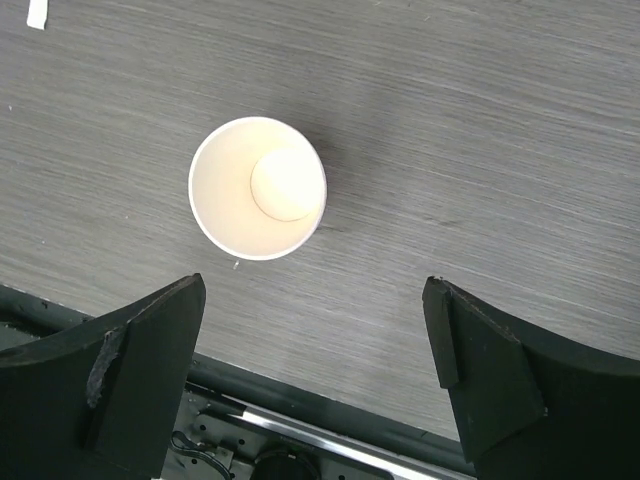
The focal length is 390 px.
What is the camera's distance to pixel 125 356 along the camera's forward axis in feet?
0.298

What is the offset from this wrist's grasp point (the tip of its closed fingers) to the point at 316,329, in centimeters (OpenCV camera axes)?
(-0.2, 6.2, 20.1)

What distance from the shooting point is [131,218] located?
1.167ft

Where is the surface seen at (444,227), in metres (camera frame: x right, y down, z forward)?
(0.101, -0.010, 0.320)

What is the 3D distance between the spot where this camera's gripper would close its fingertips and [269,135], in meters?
0.162

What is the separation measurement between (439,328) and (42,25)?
15.97 inches

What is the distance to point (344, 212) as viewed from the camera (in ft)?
1.079

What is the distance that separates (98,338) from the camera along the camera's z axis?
83 millimetres

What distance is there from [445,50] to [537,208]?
14.3cm

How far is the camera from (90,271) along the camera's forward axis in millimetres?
371

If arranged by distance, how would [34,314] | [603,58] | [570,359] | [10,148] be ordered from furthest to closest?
[34,314] → [10,148] → [603,58] → [570,359]

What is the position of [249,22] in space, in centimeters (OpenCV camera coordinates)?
(-5.8, -17.5, 31.3)

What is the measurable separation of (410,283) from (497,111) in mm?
152

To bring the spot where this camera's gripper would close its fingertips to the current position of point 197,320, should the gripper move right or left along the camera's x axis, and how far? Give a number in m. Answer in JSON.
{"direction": "left", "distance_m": 0.042}

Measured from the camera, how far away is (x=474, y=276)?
1.061 feet

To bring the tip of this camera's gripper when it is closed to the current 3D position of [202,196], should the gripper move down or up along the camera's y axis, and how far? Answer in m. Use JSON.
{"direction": "up", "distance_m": 0.046}

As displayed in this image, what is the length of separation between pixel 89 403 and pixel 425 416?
33.3 centimetres

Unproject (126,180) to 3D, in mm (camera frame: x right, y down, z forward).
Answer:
(-175, -53, 350)

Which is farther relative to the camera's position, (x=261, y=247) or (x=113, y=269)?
(x=113, y=269)

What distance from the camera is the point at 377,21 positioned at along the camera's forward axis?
300mm

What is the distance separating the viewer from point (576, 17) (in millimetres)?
283

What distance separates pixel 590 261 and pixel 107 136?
42.1 cm

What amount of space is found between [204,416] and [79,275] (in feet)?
0.596

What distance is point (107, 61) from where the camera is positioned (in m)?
0.333

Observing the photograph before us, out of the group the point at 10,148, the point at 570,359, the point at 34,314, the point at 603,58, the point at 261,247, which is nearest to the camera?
the point at 570,359

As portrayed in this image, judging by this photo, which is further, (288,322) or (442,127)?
(288,322)
